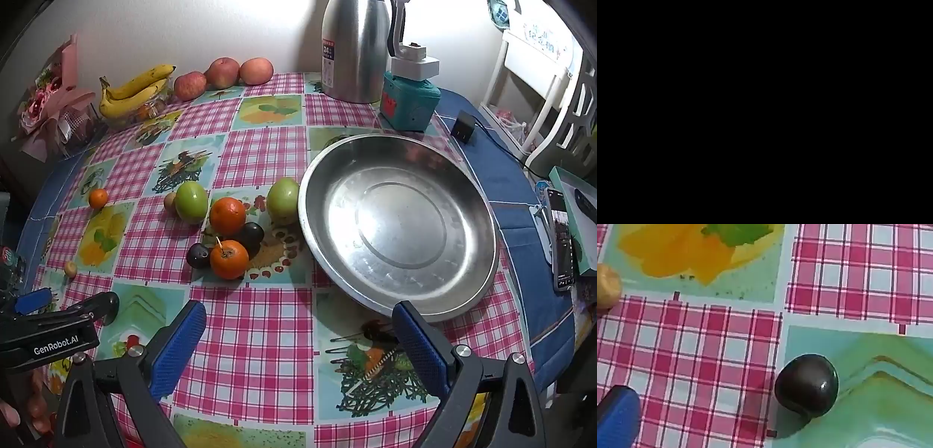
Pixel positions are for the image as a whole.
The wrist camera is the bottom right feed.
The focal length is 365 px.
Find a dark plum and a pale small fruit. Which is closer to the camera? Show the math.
Dark plum: at (806, 386), depth ≈ 15.4 cm
Pale small fruit: at (601, 285), depth ≈ 18.4 cm
Compare the depths: 15.4 < 18.4
Answer: dark plum
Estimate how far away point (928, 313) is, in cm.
18.0
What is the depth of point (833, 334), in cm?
18.2
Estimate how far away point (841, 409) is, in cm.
16.8
